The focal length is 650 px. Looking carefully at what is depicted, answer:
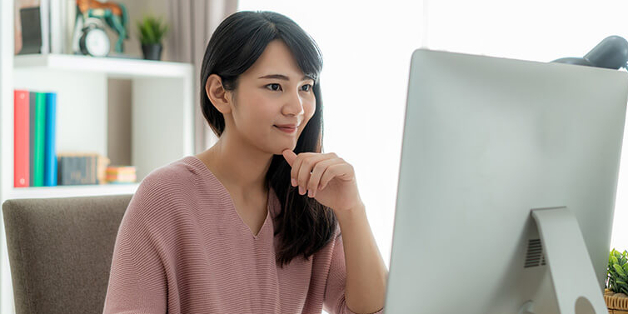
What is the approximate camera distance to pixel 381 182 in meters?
2.53

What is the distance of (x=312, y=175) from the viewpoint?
1.04m

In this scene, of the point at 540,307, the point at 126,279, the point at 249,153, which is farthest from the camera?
the point at 249,153

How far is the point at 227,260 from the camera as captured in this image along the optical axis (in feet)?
3.94

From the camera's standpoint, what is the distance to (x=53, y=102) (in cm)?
242

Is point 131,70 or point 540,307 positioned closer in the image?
point 540,307

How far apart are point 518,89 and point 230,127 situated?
63 cm

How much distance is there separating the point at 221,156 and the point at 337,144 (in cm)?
137

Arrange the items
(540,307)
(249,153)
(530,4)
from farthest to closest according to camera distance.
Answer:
(530,4) > (249,153) > (540,307)

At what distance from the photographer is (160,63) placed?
2.71 m

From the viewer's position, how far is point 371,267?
1.23m

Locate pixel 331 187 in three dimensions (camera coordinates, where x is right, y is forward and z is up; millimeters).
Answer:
(30, 1143, -54)

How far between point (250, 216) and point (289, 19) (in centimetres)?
39

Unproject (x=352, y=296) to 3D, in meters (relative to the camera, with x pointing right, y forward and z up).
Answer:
(0.07, 1.24, -0.27)

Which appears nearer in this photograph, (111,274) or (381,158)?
(111,274)

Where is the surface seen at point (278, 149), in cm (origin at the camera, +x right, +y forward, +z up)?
(-7, 121, 1)

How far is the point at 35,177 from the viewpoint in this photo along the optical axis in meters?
2.42

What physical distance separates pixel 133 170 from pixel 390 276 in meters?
2.18

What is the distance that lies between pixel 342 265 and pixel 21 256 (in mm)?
618

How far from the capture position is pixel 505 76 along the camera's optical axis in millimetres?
785

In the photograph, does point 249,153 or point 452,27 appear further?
point 452,27

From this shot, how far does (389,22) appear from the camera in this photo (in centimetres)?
248

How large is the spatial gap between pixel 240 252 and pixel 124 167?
5.38 feet
